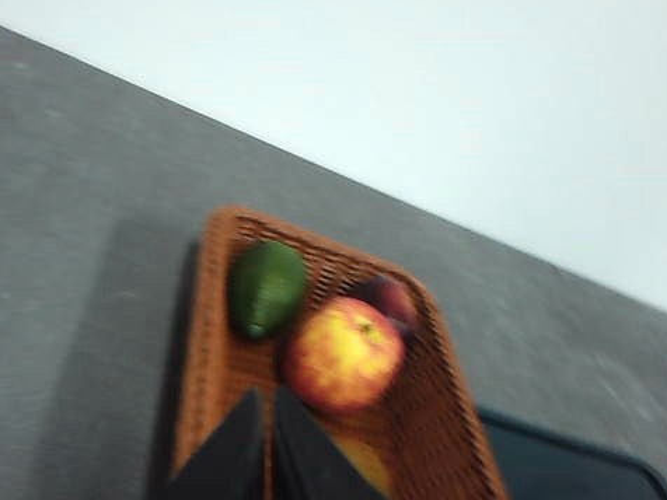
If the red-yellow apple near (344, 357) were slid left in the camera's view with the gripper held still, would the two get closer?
yes

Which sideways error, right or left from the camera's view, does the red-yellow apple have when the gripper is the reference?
right

